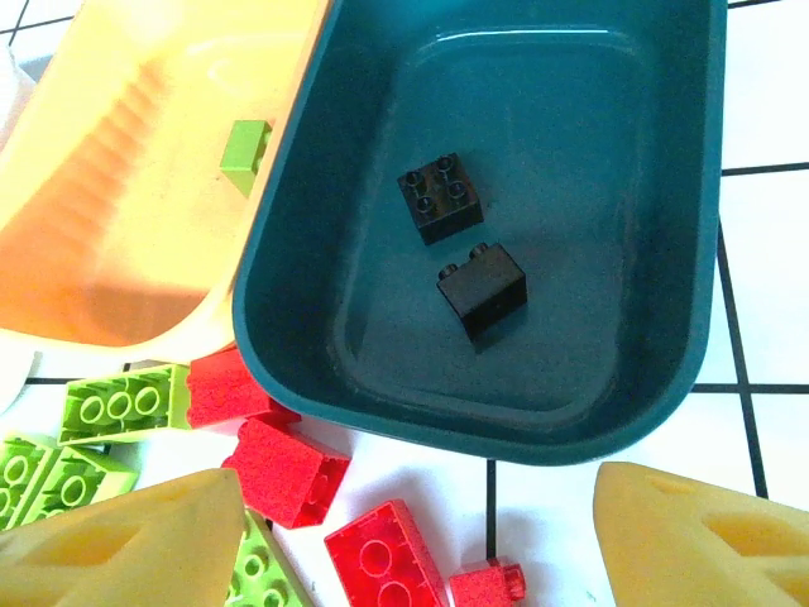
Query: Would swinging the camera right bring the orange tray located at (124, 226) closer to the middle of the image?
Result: no
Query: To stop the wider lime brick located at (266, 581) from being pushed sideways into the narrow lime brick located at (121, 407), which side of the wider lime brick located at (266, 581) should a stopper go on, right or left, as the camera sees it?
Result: left
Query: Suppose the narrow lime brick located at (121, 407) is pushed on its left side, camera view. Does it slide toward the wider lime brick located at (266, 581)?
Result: yes
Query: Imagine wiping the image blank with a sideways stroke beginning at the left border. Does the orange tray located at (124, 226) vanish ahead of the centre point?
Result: yes
